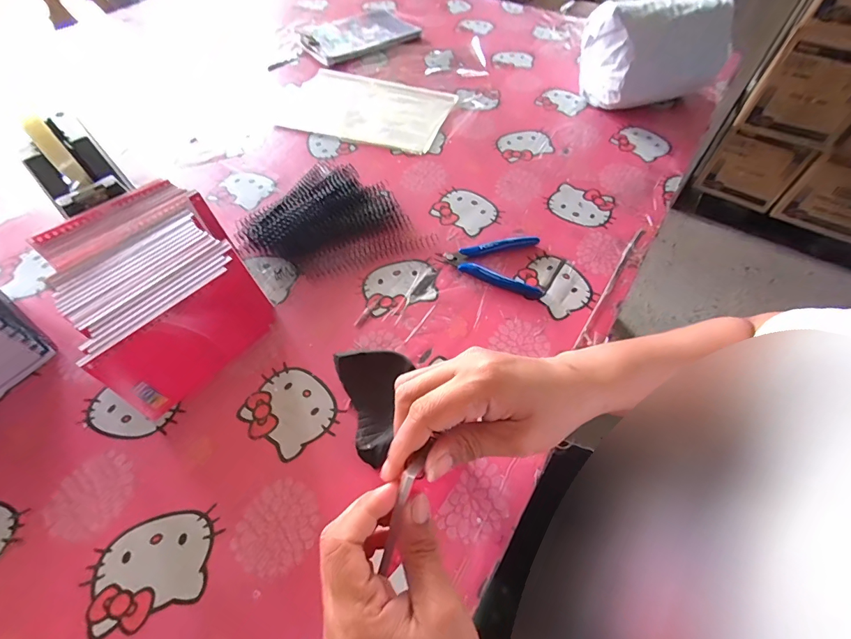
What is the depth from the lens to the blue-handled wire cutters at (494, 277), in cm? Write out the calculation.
Opposite edges: (446, 254), (535, 245)
Physical size across the line of sight ≈ 10.4 cm
Size in pixels = √((535 − 446)² + (254 − 245)²) = 89 px
Focal length ≈ 390 px
Depth = focal length × physical size ÷ size in pixels = 390 × 10.4 ÷ 89 = 45.6 cm
